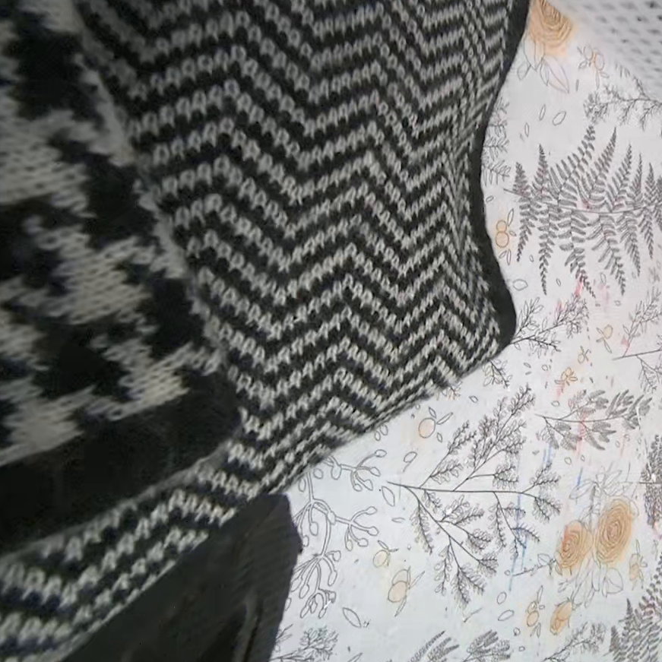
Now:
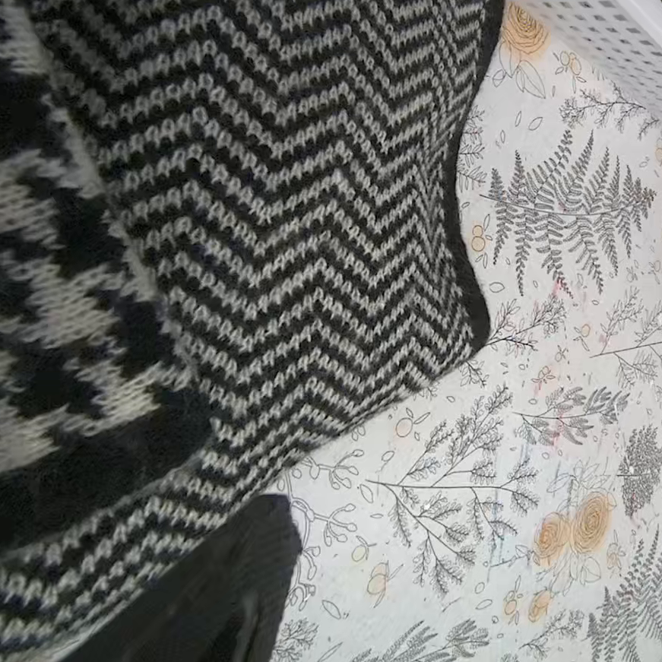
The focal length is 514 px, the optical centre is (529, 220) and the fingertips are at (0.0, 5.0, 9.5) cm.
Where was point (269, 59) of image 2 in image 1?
[302, 34]
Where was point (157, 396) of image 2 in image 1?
[186, 379]
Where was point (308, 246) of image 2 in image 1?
[339, 230]
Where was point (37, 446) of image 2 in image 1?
[61, 429]
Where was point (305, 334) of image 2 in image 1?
[334, 322]
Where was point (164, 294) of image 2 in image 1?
[193, 274]
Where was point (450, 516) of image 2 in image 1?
[472, 522]
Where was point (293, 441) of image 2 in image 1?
[320, 435]
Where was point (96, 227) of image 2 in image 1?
[126, 197]
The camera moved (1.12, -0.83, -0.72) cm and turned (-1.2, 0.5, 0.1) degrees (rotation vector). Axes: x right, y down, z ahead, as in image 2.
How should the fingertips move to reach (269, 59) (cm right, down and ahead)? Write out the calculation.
Same point in image 1: (302, 34)
Lens distortion: small
With the camera's turn undone = (302, 34) rotated by (1.2, -0.5, -0.1) degrees = (294, 21)
Disparity in y = 21 - 59 = -38 px
Pixels from centre = 21 - 220 = -199 px
Depth = (focal length * move down - pixels from centre * move ahead) / disparity = (514 * (-0.83) - (-199) * (-0.72)) / (-38) = (-426.62 - 143.28) / (-38) = -569.9 / (-38) = 15.0 cm
Right of the camera ~ -7.6 cm
Down from the camera ~ -4.4 cm
Offset = (right, down, depth) - fingertips = (-7.6, -4.4, 15.0) - (0.0, 5.0, 9.5) = (-7.6, -9.4, 5.5) cm
Is that point where the fingertips would close? no
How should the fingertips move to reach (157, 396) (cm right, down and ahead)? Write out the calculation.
Same point in image 1: (186, 379)
Lens distortion: small
With the camera's turn undone = (186, 379) rotated by (1.2, -0.5, -0.1) degrees = (182, 369)
Disparity in y = 369 - 396 = -27 px
Pixels from centre = 369 - 220 = 149 px
Depth = (focal length * move down - pixels from centre * move ahead) / disparity = (514 * (-0.83) - 149 * (-0.72)) / (-27) = (-426.62 - (-107.28)) / (-27) = -319.34 / (-27) = 11.8 cm
Right of the camera ~ -8.5 cm
Down from the camera ~ 3.8 cm
Offset = (right, down, depth) - fingertips = (-8.5, 3.8, 11.8) - (0.0, 5.0, 9.5) = (-8.5, -1.2, 2.3) cm
Is that point where the fingertips would close? no
